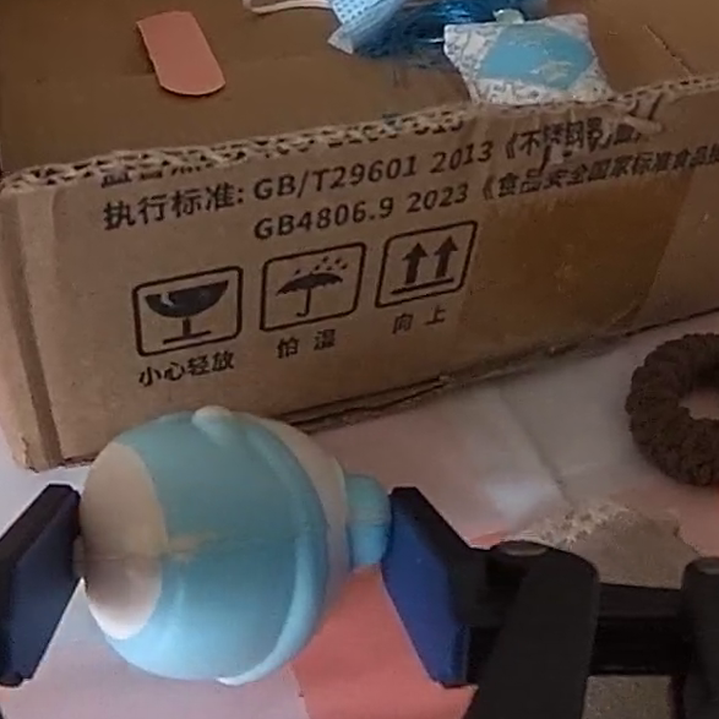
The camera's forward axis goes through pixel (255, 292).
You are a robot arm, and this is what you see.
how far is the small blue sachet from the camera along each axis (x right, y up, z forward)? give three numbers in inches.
(3.3, 2.6, 9.8)
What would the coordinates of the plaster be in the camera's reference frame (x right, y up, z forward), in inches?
(-0.8, 3.0, 11.5)
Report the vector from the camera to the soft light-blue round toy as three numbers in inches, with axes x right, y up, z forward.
(-0.2, -1.5, 5.1)
